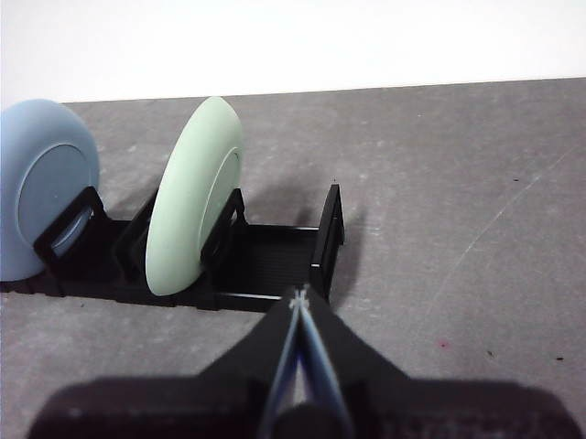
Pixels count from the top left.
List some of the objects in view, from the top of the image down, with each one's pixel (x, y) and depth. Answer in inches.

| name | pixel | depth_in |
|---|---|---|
| blue plate | [48, 155] | 16.5 |
| green plate | [203, 167] | 12.8 |
| black dish rack | [248, 267] | 17.9 |

